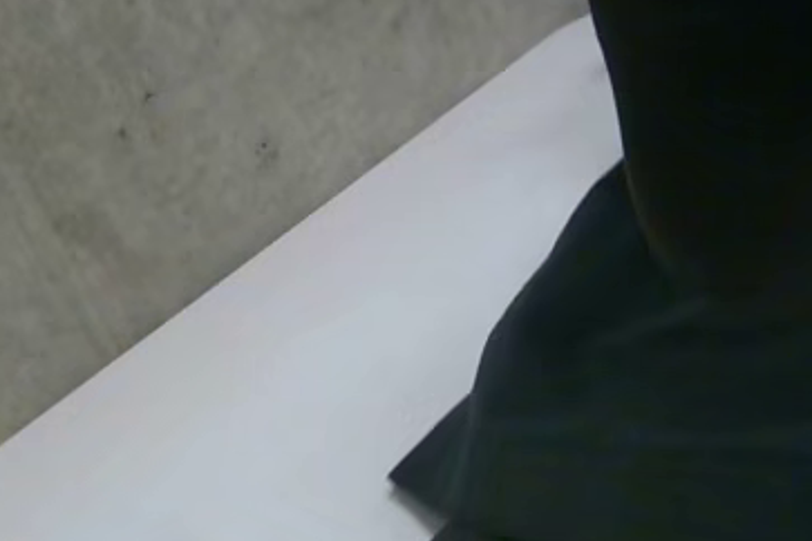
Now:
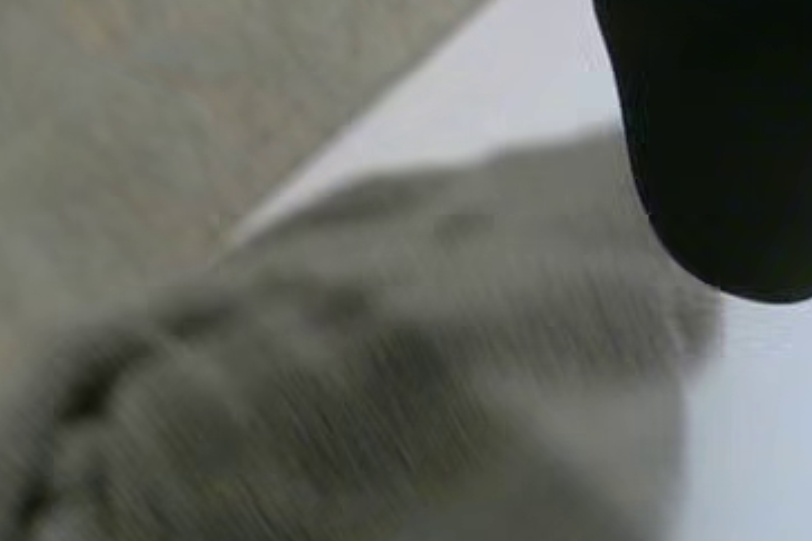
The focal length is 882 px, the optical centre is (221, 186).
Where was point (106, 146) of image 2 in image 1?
out of view
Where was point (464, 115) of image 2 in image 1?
out of view
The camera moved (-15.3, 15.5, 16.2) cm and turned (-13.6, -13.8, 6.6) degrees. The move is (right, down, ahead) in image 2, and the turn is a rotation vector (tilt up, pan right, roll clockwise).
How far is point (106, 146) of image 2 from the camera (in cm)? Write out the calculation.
Same point in image 1: out of view, so can't triangulate
Depth ≈ 49.5 cm
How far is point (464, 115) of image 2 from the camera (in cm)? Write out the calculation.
Same point in image 1: out of view, so can't triangulate
Depth ≈ 43.3 cm
